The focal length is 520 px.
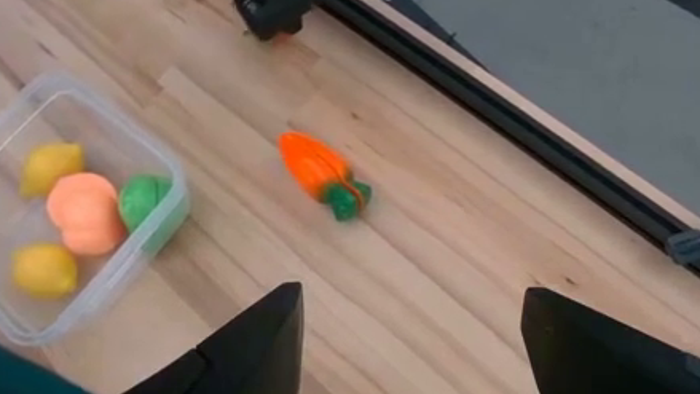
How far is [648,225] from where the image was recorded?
1.272ft

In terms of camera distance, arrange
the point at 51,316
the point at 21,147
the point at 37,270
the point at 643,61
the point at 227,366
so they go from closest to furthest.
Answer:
the point at 227,366
the point at 37,270
the point at 51,316
the point at 21,147
the point at 643,61

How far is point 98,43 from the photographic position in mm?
516

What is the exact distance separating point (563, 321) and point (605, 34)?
4.943 ft

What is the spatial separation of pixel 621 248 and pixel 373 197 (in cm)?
19.7

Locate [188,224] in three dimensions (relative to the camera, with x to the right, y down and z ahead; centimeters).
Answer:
(-13.6, 2.3, 44.2)

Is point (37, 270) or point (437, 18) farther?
point (437, 18)

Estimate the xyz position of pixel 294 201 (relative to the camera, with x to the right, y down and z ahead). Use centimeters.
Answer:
(-4.7, 0.4, 43.8)

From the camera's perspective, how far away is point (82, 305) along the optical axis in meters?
0.360

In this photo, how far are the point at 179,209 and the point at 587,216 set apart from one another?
1.062 ft

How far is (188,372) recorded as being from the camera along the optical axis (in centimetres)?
6.7

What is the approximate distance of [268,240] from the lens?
43.0cm

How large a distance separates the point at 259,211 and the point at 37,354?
213 mm

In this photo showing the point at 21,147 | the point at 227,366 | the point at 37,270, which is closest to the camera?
the point at 227,366

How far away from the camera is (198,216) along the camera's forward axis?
443mm

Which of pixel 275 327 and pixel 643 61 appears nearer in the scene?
pixel 275 327

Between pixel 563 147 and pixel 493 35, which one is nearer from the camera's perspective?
pixel 563 147

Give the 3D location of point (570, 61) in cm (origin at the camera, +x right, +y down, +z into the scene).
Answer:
(57.5, -35.3, 136.3)

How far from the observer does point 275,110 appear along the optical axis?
0.470 m

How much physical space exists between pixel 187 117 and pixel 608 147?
1.118 meters

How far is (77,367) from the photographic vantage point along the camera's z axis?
41.1cm

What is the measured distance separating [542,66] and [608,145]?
0.268 metres

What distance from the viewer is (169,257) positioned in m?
0.433
